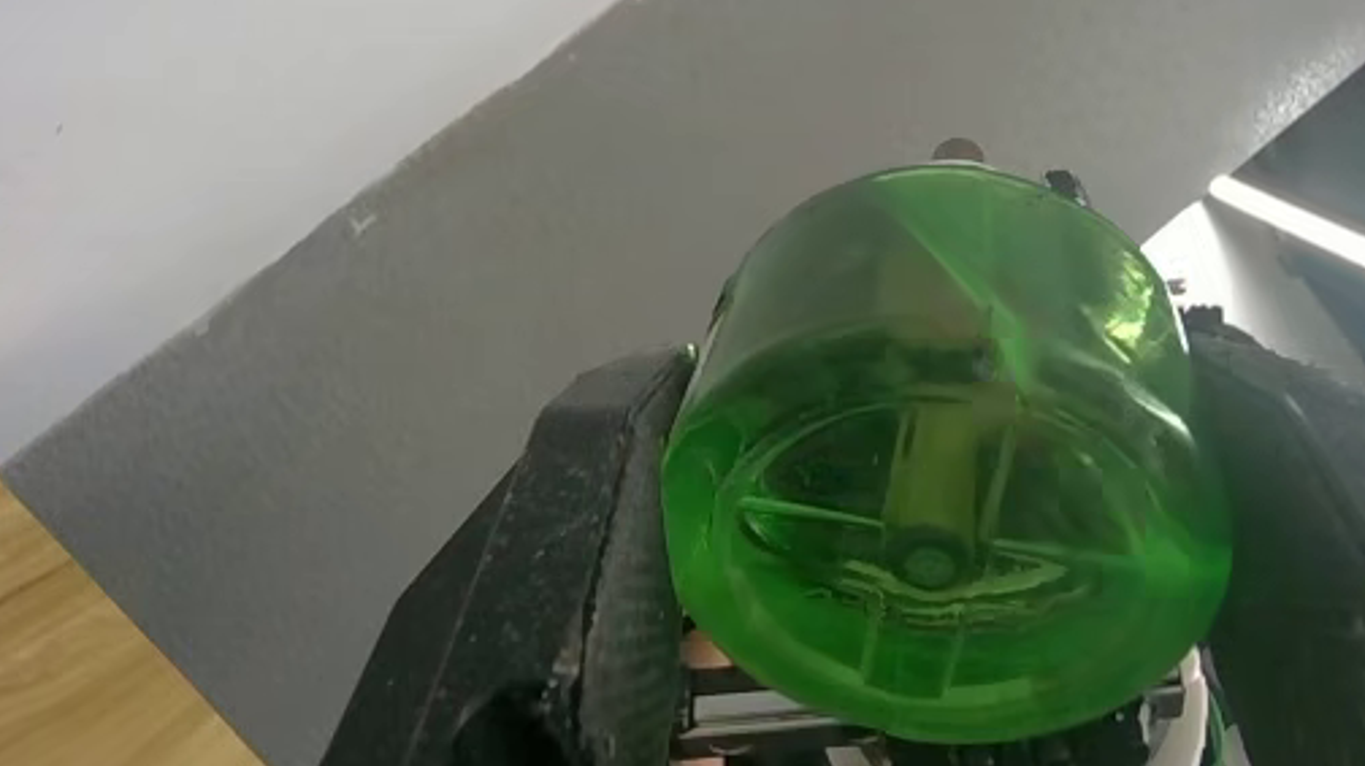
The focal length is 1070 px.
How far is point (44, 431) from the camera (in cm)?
62.1
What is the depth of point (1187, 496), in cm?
7.4
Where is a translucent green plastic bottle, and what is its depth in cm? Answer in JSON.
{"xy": [946, 526], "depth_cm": 7.6}
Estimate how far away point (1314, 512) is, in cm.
6.8
